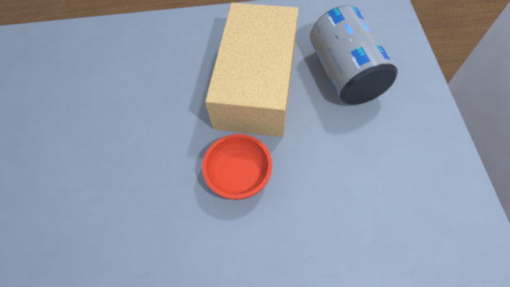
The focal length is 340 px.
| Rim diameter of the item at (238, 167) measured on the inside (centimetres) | 7.1 |
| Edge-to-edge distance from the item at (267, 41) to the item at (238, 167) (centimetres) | 1.6 |
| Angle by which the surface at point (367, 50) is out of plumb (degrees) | 90 |
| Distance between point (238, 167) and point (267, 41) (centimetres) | 15.9 |
